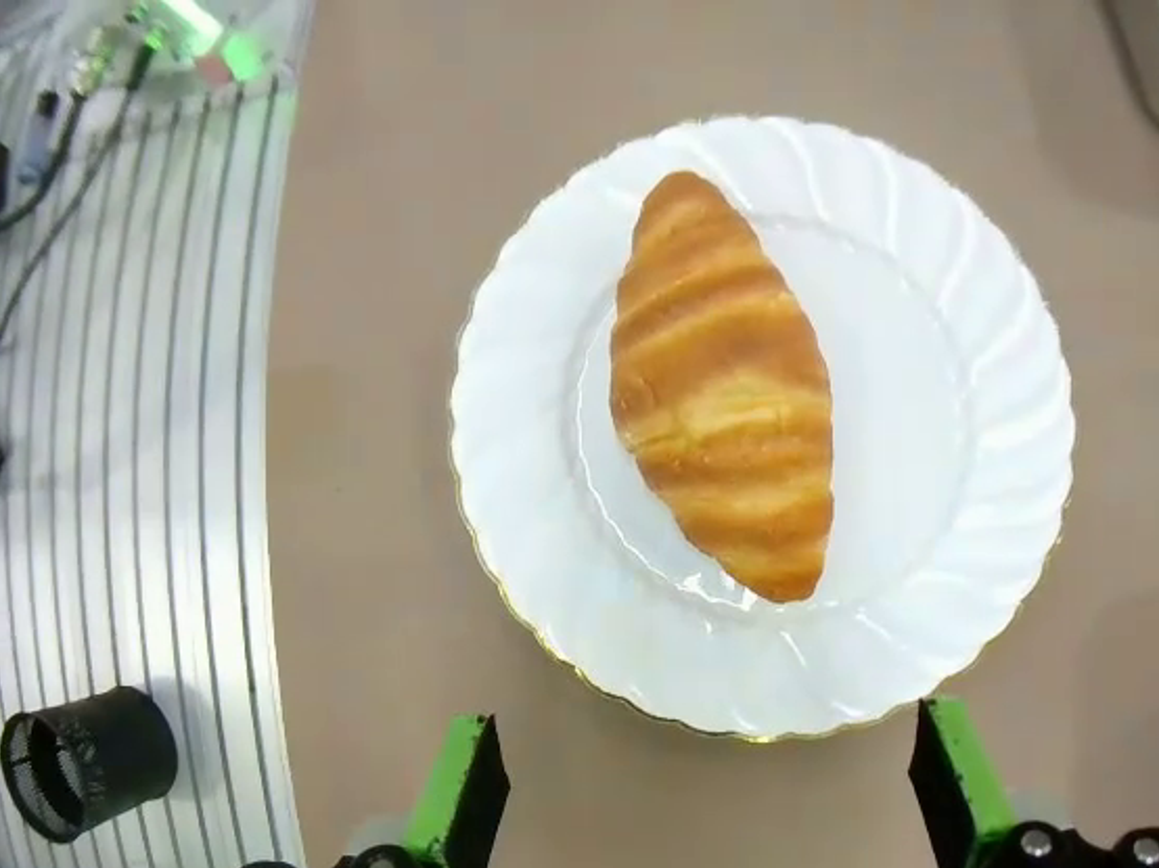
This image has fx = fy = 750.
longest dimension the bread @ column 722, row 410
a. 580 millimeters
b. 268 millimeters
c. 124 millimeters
c
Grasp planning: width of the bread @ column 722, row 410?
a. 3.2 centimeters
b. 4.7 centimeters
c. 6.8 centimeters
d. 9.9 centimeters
c
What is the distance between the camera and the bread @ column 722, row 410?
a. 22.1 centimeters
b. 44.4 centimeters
a
